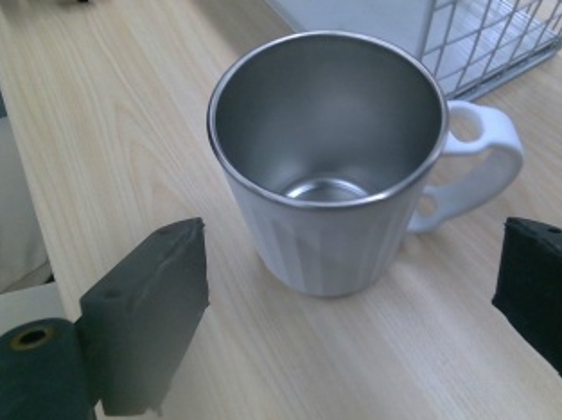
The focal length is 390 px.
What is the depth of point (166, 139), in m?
0.267
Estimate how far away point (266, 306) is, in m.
0.207
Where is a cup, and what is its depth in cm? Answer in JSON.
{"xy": [329, 112], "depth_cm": 19.4}
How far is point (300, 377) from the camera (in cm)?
18.9
